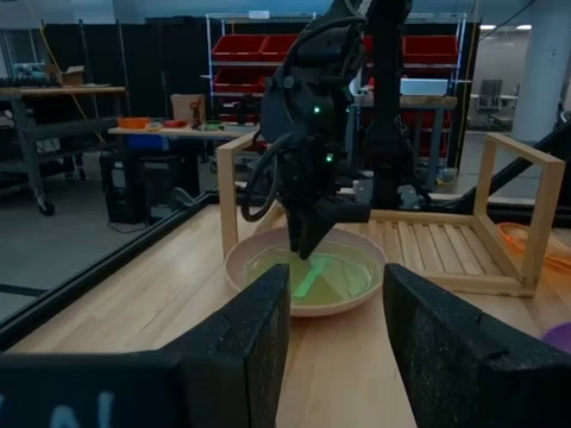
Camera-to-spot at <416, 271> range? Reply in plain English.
Approximately 498 millimeters.
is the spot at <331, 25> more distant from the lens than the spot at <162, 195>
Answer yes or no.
No
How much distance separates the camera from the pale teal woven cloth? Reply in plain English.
I can't spot any pale teal woven cloth.
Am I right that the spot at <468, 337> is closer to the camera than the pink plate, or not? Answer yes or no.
Yes
